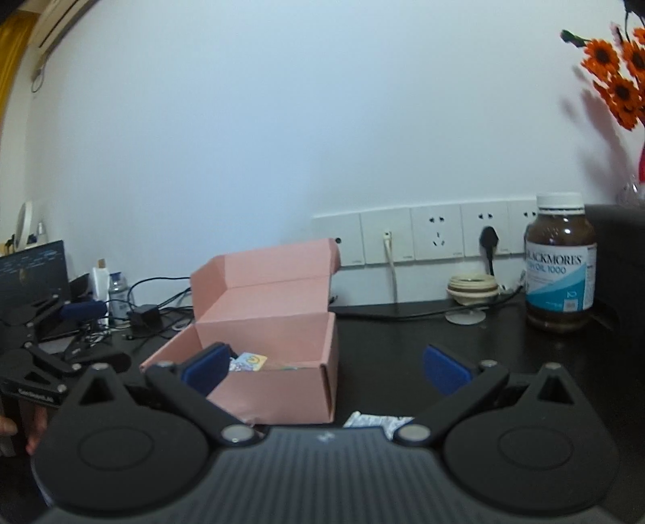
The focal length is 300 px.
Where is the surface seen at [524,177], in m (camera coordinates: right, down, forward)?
(0.341, -0.163, 0.407)

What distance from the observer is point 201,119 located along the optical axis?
1.800 ft

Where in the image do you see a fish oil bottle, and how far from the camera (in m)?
[560,266], 0.256 m

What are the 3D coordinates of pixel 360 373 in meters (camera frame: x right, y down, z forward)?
(0.038, 0.104, 0.298)

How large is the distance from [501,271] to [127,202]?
0.871m

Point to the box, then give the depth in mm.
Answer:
(282, 387), 219 mm

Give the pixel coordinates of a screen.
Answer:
(32, 274)

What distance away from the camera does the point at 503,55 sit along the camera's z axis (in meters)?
0.359

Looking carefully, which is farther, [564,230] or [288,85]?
[288,85]

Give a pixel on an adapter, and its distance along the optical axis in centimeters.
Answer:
(147, 317), 54.0 centimeters

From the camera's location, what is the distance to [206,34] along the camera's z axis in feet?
1.644

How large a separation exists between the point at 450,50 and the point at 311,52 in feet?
0.859

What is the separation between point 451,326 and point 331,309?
21.1 centimetres

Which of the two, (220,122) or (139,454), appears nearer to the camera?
(139,454)

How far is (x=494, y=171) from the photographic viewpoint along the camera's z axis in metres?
0.422

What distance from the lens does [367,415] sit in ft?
0.722

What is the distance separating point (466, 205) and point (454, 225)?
0.128 feet

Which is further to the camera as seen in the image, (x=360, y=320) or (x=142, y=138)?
(x=142, y=138)

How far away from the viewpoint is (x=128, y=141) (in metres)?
0.617

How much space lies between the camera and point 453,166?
442 mm

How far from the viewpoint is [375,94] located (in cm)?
45.0
